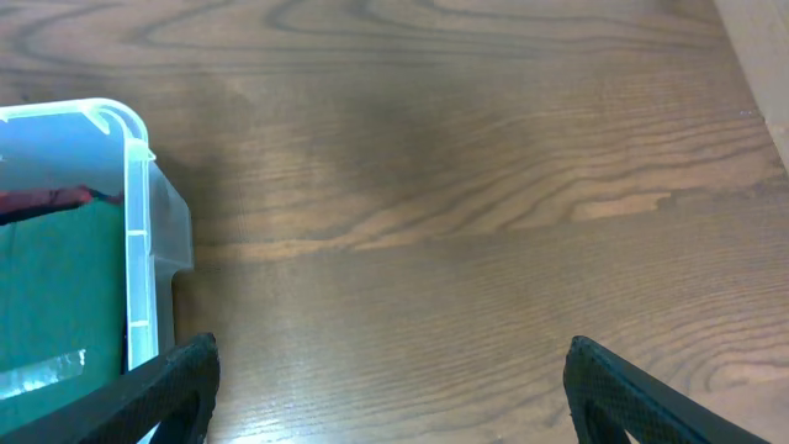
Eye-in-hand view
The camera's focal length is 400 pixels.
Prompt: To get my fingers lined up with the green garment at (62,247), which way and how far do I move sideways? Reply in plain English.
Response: Estimate: 187 mm left.

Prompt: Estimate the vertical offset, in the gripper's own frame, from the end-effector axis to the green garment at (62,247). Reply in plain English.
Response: Go 36 mm down.

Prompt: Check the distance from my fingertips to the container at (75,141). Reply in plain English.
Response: 280 mm from the fingertips.

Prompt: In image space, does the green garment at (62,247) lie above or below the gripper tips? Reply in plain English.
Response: In the 2D image, the green garment at (62,247) is above the gripper tips.

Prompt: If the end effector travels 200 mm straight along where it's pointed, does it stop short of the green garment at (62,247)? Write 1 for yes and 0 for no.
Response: 0

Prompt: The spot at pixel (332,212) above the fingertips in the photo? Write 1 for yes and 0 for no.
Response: 1.

